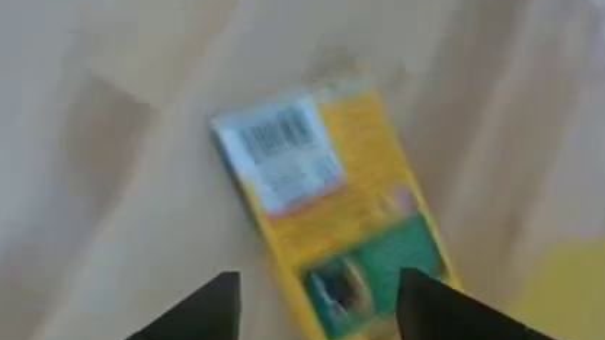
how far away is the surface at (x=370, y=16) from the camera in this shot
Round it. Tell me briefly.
Estimated at 0.23 m.
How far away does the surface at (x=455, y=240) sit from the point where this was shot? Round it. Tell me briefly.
Roughly 0.22 m from the viewpoint.
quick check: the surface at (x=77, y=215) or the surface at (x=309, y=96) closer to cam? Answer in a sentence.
That would be the surface at (x=77, y=215).
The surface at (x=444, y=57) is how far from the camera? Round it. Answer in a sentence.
I'd say 0.24 m.
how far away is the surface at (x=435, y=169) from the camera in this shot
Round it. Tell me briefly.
0.22 m or so.
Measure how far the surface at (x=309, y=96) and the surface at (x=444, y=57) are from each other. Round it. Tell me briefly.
Approximately 0.08 m.
